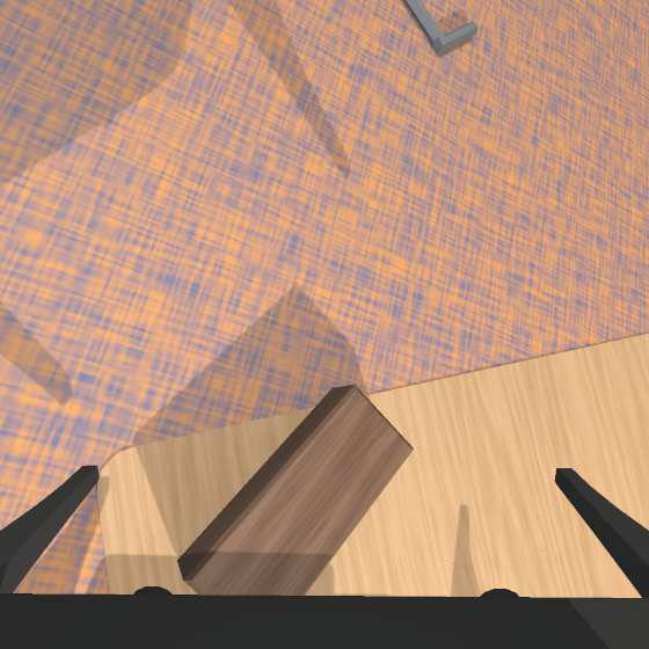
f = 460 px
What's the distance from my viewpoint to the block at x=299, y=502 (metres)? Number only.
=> 0.113
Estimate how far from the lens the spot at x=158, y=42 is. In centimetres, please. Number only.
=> 14.2
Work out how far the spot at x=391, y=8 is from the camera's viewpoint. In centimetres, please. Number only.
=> 18.2
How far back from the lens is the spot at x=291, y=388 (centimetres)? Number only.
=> 13.7
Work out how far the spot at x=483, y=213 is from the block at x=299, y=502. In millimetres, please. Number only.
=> 128
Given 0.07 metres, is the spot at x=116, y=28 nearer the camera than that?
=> No
